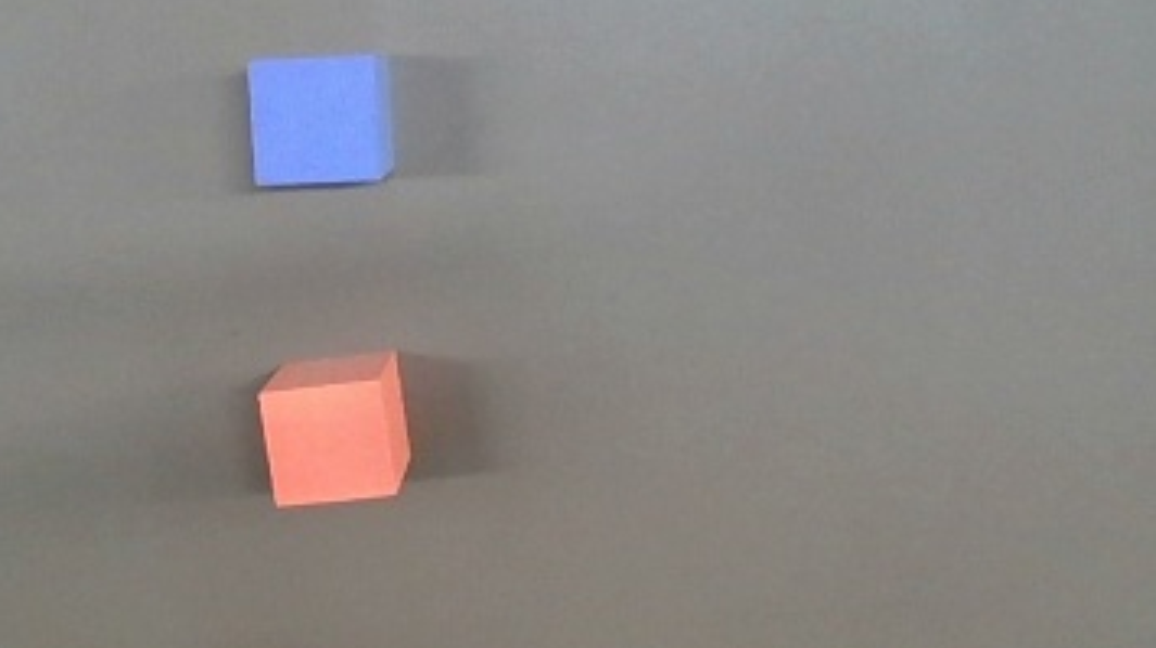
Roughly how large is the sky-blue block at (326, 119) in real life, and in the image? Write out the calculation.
Real span ≈ 6.6 cm
Edges: (253, 123), (390, 117)
Apparent span = √((390 - 253)² + (123 - 117)²) = 137 px
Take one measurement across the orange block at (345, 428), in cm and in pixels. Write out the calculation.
Real span ≈ 7.0 cm
Edges: (266, 439), (405, 421)
Apparent span = √((405 - 266)² + (439 - 421)²) = 140 px
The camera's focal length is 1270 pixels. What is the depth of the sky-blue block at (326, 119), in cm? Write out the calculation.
Depth = focal length · real span / apparent span = 1270 · 6.6 / 137 = 61.2 cm
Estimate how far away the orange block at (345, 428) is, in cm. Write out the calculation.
Depth = focal length · real span / apparent span = 1270 · 7.0 / 140 = 63.5 cm
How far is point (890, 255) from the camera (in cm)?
66.4
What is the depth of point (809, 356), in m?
0.675
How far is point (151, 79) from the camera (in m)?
0.661
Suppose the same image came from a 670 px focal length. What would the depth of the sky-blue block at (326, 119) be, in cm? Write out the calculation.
Depth = focal length · real span / apparent span = 670 · 6.6 / 137 = 32.3 cm
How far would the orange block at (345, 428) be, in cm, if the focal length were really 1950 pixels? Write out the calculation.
Depth = focal length · real span / apparent span = 1950 · 7.0 / 140 = 97.5 cm
